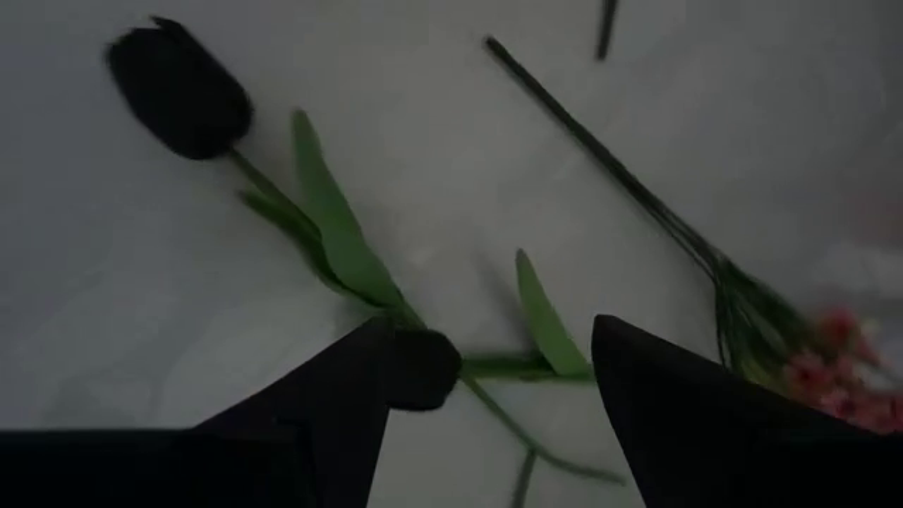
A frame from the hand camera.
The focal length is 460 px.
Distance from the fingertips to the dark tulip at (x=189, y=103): 13.3 cm.
